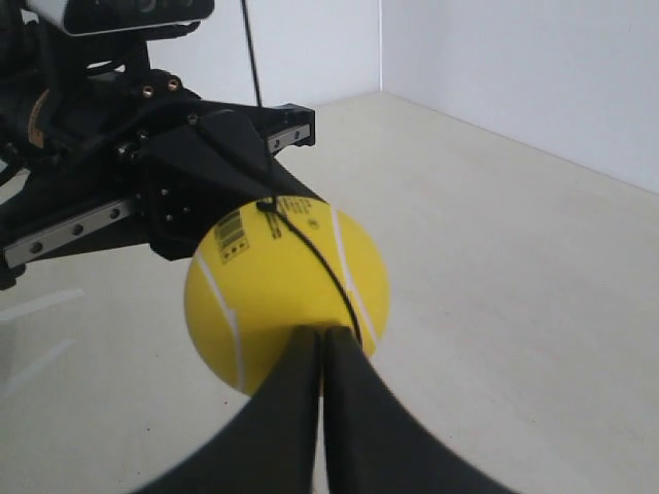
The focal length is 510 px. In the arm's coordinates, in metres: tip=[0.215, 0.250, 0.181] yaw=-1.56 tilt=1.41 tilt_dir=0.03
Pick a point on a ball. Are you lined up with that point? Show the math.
Ball: at (282, 297)
Where the gripper would land, going straight down: (325, 361)
Gap right in the image ≈ -0.008 m
Gap up in the image ≈ 0.003 m
Image right, in the arm's axes = (cos(yaw), sin(yaw)) = (cos(-1.56), sin(-1.56)) = (0.011, -1.000)
Image up, in the arm's axes = (-sin(yaw), cos(yaw)) = (1.000, 0.011)
Move = gap right × image right + gap up × image up = -0.008 × (0.011, -1.000) + 0.003 × (1.000, 0.011) = (0.003, 0.008) m
New position = tip + move = (0.215, 0.250) + (0.003, 0.008) = (0.218, 0.258) m
Length of the move = √(0.003² + 0.008²) = 0.009 m
Lined up (within 0.02 m)? 0.009 < 0.02, so yes
